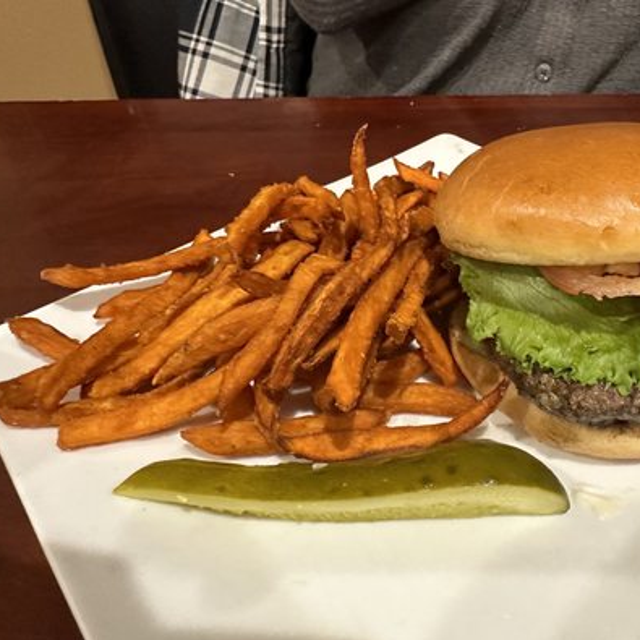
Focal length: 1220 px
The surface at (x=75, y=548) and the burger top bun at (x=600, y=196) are 193 mm apart.
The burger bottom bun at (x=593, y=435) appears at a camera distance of 393 mm.
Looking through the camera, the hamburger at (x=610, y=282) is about 379 mm away.
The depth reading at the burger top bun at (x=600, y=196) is 374 mm.
